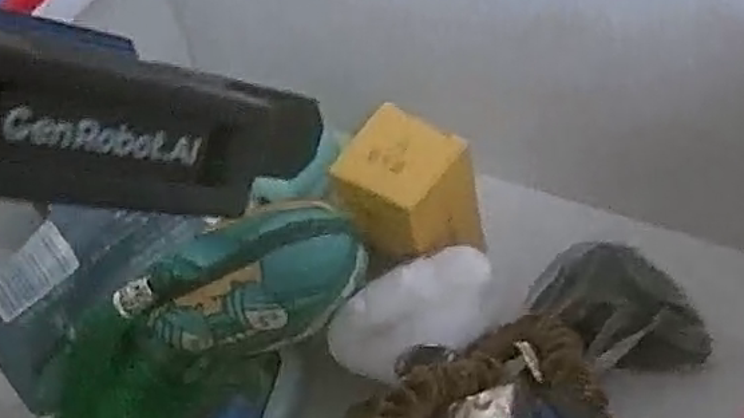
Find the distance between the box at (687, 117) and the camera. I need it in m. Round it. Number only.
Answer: 0.31
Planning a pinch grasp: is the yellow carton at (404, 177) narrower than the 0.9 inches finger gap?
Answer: No.
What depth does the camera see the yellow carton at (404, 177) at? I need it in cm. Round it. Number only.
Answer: 29
